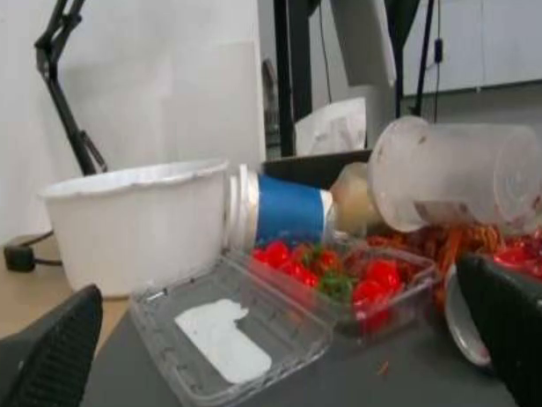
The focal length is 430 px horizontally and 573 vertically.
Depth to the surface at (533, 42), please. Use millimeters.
Roughly 2599 millimeters.

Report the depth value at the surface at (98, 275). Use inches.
Roughly 17.2 inches.

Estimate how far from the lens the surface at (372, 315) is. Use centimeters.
Roughly 29.7 centimeters.

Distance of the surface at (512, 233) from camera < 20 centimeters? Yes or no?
No.

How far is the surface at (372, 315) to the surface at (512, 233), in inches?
Roughly 5.6 inches.

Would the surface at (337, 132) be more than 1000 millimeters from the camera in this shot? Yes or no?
No.

